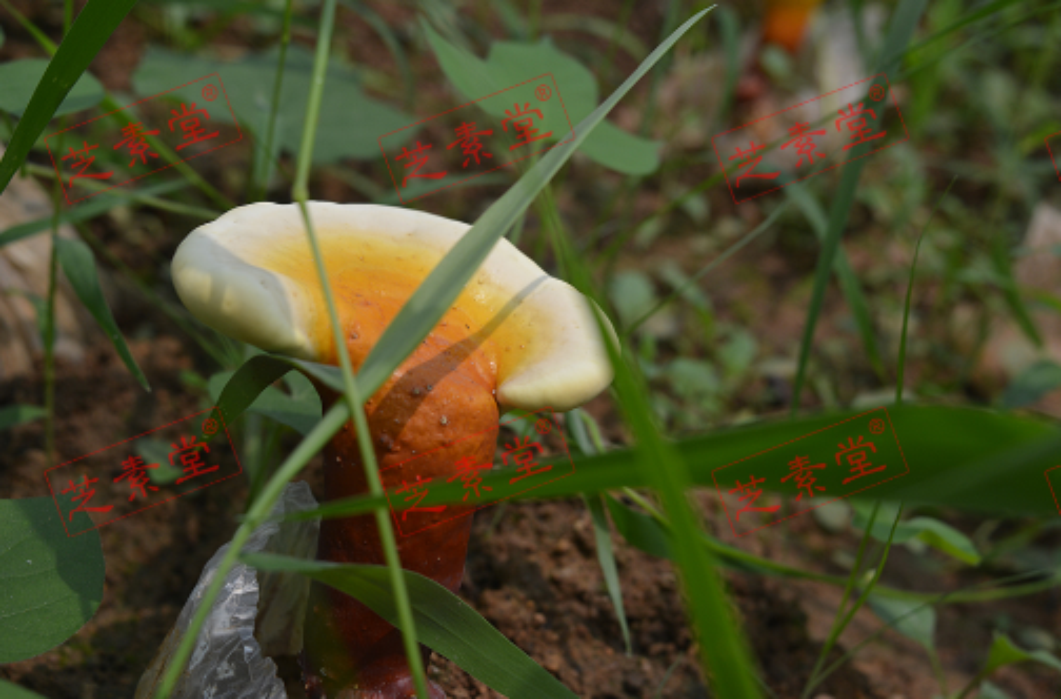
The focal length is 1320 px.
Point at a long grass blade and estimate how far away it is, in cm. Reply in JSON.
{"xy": [487, 238], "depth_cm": 27.0}
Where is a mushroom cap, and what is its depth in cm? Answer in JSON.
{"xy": [375, 283], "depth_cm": 31.0}
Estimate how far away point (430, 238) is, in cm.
32.5
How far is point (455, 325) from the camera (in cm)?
31.2
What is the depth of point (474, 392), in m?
0.298
